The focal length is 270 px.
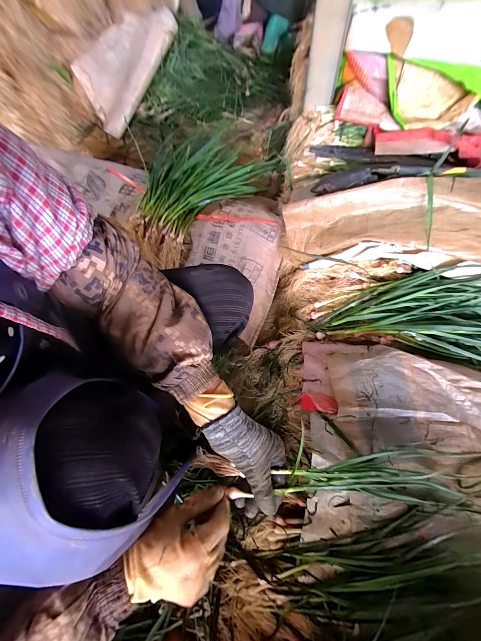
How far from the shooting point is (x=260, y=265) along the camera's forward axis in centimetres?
67.1

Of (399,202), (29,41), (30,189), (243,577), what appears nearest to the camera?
(30,189)

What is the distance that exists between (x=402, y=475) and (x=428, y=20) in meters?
0.982

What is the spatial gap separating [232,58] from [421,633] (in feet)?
6.293

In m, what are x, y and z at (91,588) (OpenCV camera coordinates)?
(-0.142, 0.256, 0.260)

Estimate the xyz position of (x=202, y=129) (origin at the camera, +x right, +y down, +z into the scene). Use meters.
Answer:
(-0.177, -0.894, 1.275)

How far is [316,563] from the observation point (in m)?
0.398

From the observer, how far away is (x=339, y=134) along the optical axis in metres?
0.798

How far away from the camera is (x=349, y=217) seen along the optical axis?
624 mm

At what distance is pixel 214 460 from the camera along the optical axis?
0.366 m

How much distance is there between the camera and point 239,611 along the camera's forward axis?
0.413m

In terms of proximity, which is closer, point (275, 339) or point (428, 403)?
point (428, 403)

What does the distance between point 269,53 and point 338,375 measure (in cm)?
191.5

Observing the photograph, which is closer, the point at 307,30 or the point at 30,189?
the point at 30,189

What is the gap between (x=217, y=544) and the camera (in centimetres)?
29.4

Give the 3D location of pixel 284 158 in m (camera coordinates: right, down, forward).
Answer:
(0.137, -0.501, 0.838)

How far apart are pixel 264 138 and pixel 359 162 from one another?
51.6 centimetres

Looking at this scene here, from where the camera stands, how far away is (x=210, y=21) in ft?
4.454

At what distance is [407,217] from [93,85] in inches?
57.71

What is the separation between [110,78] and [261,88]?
0.726m

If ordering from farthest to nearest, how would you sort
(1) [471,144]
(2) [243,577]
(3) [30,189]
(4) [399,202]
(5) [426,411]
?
(1) [471,144] → (4) [399,202] → (5) [426,411] → (2) [243,577] → (3) [30,189]

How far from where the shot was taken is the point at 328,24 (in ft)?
2.186

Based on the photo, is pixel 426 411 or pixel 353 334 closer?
pixel 426 411
